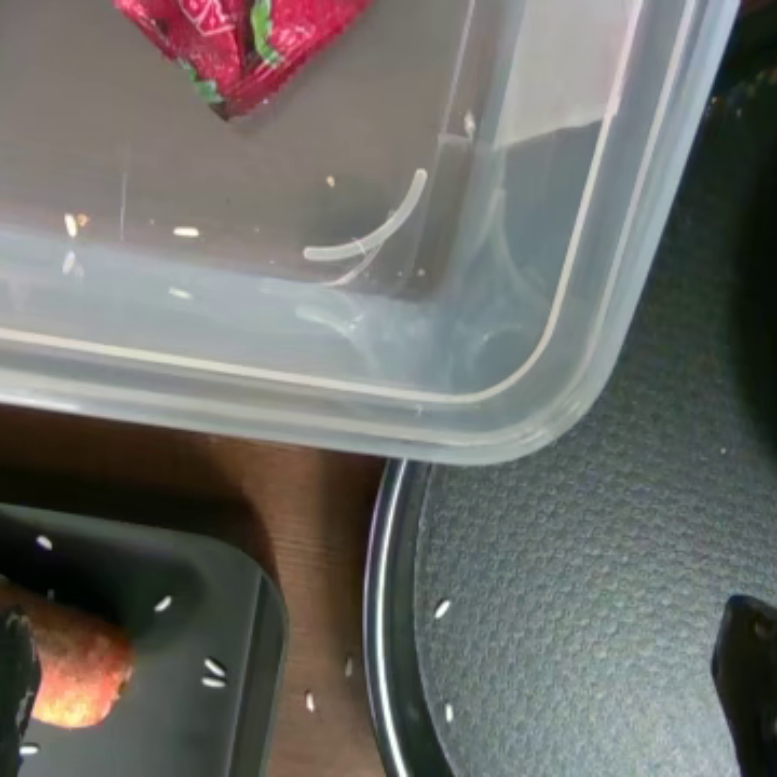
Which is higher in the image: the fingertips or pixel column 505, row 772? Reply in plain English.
In the image, the fingertips appear higher than pixel column 505, row 772.
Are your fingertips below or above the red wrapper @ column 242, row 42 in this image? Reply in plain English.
In the image, the fingertips are below the red wrapper @ column 242, row 42.
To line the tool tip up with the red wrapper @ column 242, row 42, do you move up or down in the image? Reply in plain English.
Move up in the image.
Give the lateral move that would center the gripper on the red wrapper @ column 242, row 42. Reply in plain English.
It comes to 3.2 cm left.
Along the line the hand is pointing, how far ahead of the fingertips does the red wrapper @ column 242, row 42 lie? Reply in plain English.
11.4 cm forward.
